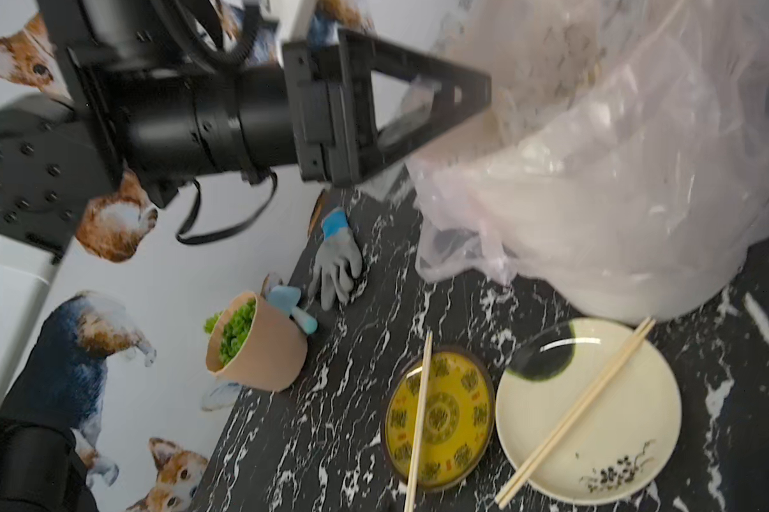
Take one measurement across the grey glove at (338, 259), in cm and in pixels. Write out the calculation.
True size ≈ 16.6 cm
Endpoints: (328, 309), (347, 223)
Size in pixels = √((347 − 328)² + (309 − 223)²) = 88 px
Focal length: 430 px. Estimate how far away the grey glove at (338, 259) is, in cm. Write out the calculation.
Depth = focal length × true size ÷ size in pixels = 430 × 16.6 ÷ 88 = 81.1 cm
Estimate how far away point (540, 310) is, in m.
0.461
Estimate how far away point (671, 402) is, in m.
0.326
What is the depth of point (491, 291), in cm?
51.9
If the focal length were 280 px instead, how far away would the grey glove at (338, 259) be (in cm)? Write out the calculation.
Depth = focal length × true size ÷ size in pixels = 280 × 16.6 ÷ 88 = 52.8 cm
